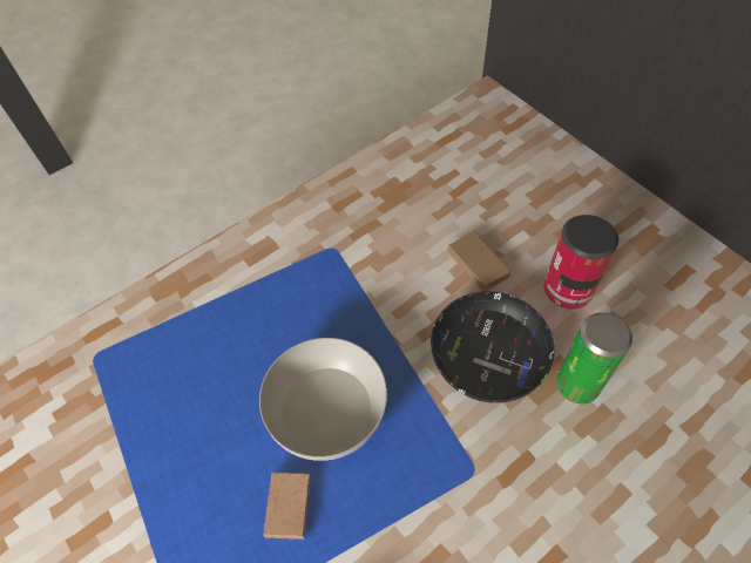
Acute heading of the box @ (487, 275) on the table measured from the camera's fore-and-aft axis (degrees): 29°
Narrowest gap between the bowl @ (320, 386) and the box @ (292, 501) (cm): 2 cm
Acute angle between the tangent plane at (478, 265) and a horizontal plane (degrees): 1°
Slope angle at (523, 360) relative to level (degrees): 0°
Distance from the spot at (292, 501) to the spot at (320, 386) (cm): 14 cm
